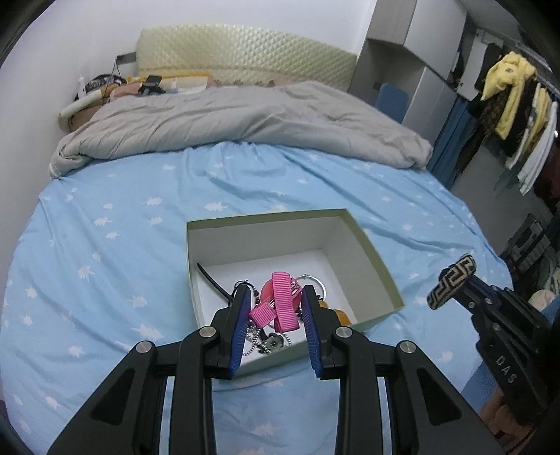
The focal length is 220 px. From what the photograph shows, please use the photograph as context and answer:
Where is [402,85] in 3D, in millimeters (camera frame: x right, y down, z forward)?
(1156, -1371, 1360)

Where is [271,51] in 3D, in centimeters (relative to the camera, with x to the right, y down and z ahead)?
(-3.2, -136.9, 118.2)

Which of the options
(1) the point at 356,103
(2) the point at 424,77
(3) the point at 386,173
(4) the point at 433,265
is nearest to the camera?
(4) the point at 433,265

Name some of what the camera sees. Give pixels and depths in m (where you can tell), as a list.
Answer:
- open cardboard box (371, 252): 0.291 m
- ball chain (253, 338)
- pink ribbon hair clip (282, 301): 0.115 m
- grey duvet (245, 119): 0.589 m
- silver hoop (317, 281)

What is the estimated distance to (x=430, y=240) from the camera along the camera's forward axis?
19.86 inches

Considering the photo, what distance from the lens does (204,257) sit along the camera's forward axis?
0.31 m

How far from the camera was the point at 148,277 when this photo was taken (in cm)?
29.4

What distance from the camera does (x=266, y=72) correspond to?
130.3cm

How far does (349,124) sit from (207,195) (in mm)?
793

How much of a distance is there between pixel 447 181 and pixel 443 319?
7.373 ft

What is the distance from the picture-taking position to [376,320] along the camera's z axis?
0.742 feet

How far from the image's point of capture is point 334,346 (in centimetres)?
6.9

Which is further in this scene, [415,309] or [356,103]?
[356,103]

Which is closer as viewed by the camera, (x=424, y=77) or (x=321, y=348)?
(x=321, y=348)

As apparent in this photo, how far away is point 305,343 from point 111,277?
0.31 meters

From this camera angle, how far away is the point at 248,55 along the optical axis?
1.17m

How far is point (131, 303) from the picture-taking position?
256 millimetres

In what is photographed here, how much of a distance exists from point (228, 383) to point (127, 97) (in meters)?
1.23
